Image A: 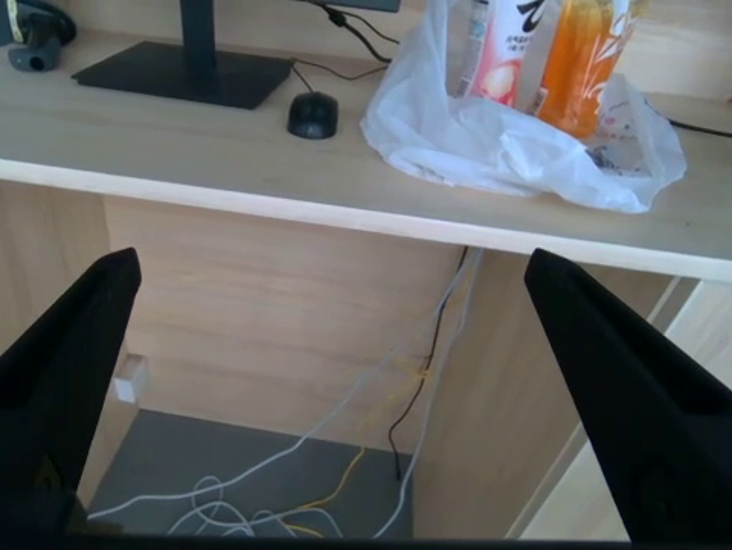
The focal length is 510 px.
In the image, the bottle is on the right.
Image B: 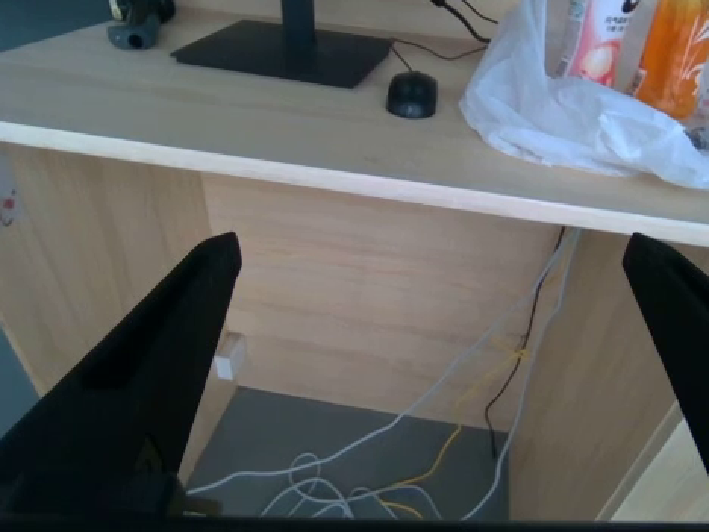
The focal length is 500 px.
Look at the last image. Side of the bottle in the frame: right.
